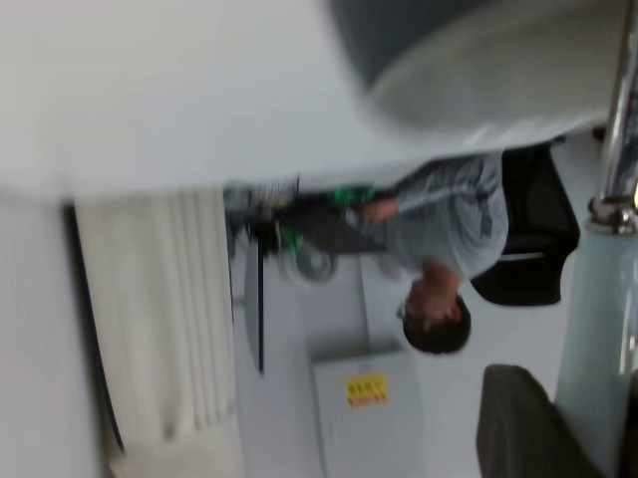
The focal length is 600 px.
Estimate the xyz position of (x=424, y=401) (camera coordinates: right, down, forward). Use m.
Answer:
(0.557, 0.798, 3.076)

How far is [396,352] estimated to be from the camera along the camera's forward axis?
305.4cm

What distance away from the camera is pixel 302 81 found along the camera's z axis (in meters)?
0.36

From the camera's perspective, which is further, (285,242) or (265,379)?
(265,379)

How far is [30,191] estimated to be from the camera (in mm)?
587

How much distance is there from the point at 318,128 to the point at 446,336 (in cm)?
148.5

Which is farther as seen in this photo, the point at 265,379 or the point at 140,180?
the point at 265,379

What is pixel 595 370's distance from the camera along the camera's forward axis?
11.4 cm

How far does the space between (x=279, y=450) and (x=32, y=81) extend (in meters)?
2.94

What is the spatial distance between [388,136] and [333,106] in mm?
153

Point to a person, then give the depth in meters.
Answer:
(439, 239), 1.757 meters

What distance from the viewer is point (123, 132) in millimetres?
421

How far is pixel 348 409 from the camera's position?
9.998 ft

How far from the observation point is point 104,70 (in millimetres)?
299

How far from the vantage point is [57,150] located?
1.449 ft

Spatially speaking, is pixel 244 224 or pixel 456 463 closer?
pixel 244 224

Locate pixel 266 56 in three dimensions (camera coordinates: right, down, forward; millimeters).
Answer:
(-24, -97, 313)

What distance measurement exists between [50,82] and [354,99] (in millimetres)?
199
